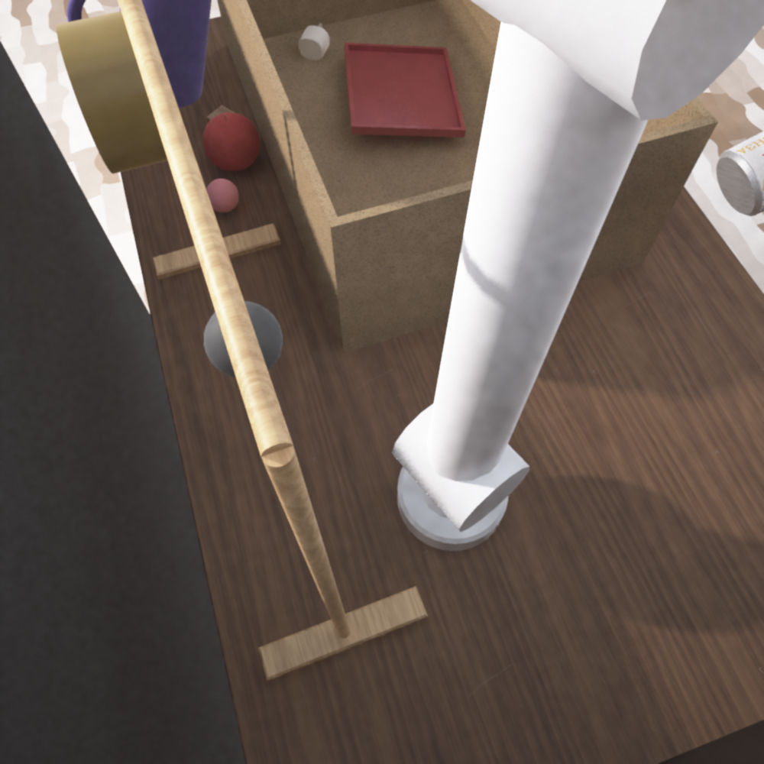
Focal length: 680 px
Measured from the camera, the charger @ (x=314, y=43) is 101.5 centimeters away.
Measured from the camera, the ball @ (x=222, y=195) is 86.9 centimeters away.
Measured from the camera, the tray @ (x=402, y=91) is 98.0 centimeters away.
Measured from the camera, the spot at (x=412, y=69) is 101.3 centimeters away.
